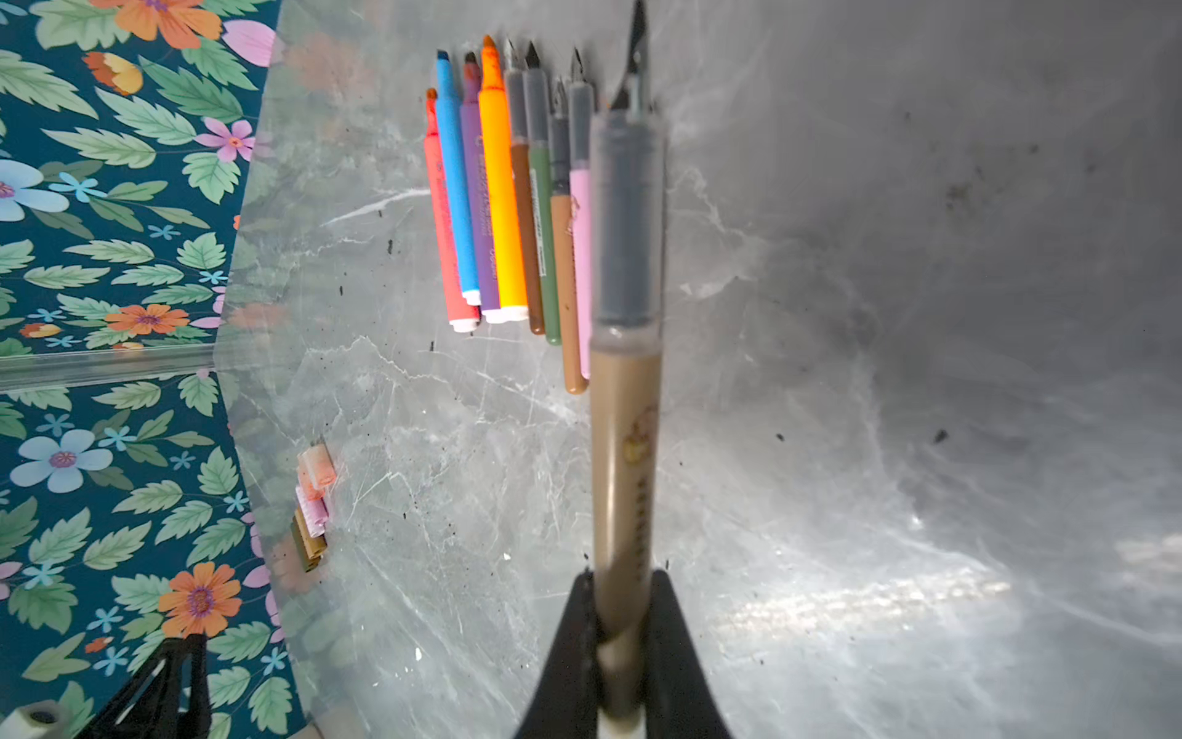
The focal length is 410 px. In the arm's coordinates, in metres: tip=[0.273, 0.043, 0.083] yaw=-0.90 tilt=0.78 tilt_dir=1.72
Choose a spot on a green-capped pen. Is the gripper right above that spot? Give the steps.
Green-capped pen: at (535, 78)
Where the gripper would land: (743, 490)
Offset right in the picture ≈ -0.090 m
Offset up in the picture ≈ 0.152 m
Picture right, in the arm's axes = (cos(yaw), sin(yaw)) = (cos(-0.90), sin(-0.90)) = (0.622, -0.783)
Picture up, in the arm's axes = (-sin(yaw), cos(yaw)) = (0.783, 0.622)
Move = offset right · picture right + offset up · picture up = -0.090 · (0.622, -0.783) + 0.152 · (0.783, 0.622) = (0.063, 0.165) m
New position = tip + move = (0.273, 0.043) + (0.063, 0.165) = (0.336, 0.208) m
Distance to move = √(0.063² + 0.165²) = 0.177 m
Lined up (within 0.02 m)? 0.177 ≥ 0.02, so no
